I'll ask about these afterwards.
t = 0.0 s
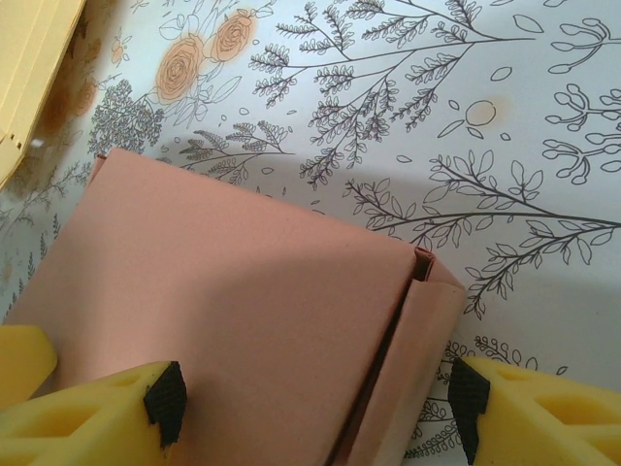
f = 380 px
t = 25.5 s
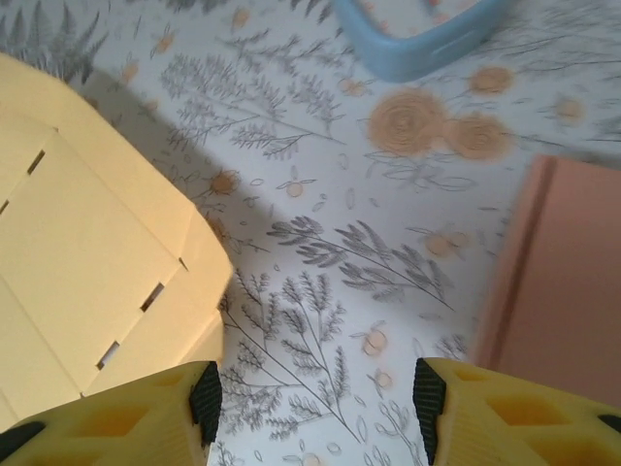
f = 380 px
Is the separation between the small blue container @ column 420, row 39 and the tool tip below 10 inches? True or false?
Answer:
True.
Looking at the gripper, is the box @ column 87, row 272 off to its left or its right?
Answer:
left
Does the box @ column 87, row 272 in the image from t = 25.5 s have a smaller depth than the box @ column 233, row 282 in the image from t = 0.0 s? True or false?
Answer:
False.
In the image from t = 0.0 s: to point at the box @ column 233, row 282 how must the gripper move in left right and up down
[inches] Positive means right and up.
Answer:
(-0.9, 0.6)
